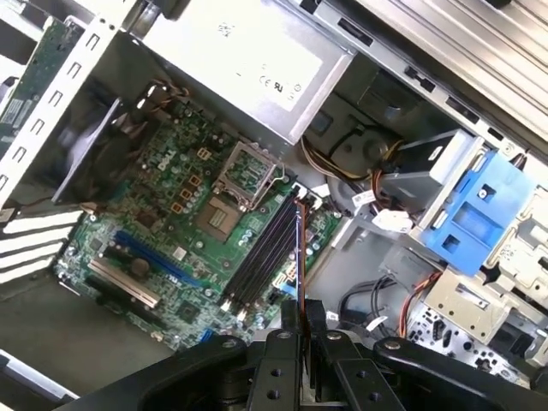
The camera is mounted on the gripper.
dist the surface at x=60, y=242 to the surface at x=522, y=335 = 45.0cm
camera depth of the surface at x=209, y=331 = 38.6cm
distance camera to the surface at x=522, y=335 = 26.2cm
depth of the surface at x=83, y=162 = 24.4cm
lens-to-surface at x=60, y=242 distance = 37.2cm
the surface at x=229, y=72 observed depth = 23.6cm
